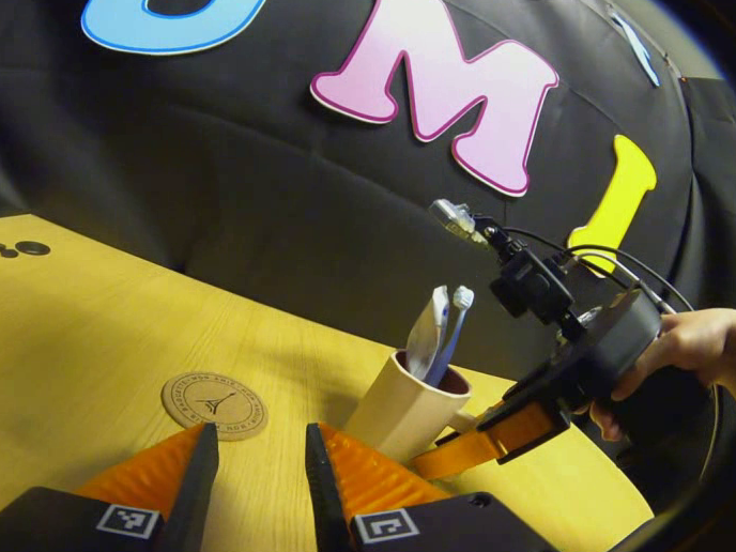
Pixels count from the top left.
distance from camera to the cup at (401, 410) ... 0.23 meters
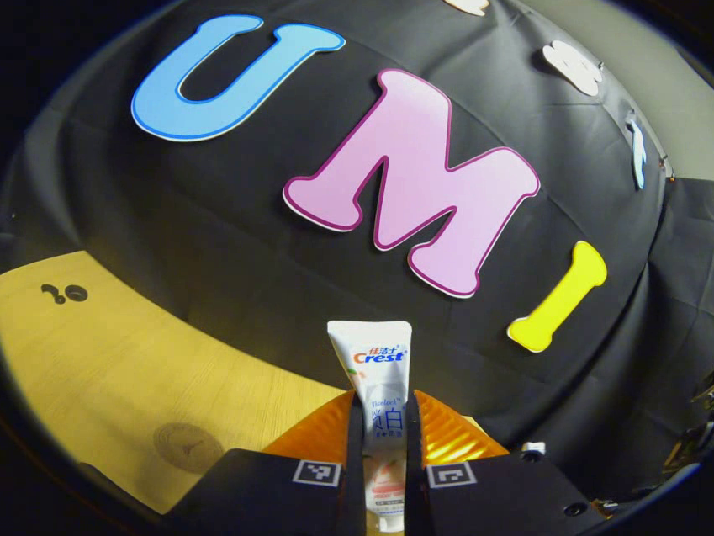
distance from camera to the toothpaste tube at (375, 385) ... 0.11 meters
